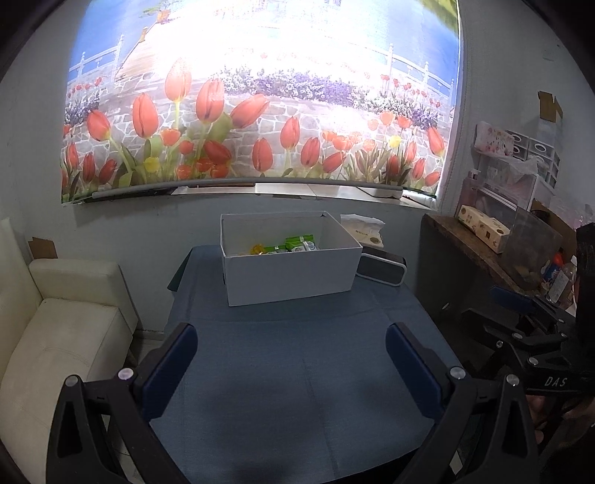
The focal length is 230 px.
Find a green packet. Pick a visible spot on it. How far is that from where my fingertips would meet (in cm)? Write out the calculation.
Where the fingertips would meet: at (293, 316), depth ≈ 13.1 cm
Green packet: at (304, 242), depth ≈ 58.2 cm
Forward = object depth − fingertip depth = 58.2 − 13.1 = 45.1 cm
Right of the fingertips ≈ 2.8 cm
Down from the fingertips ≈ -7.1 cm
Total distance = √(forward² + right² + down²) = √(45.1² + 2.8² + (-7.1)²) = 45.7 cm
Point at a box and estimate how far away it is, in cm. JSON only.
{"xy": [269, 278], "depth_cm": 43.5}
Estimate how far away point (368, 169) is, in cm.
71.6
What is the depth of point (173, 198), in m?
0.643
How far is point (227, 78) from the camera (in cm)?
45.5
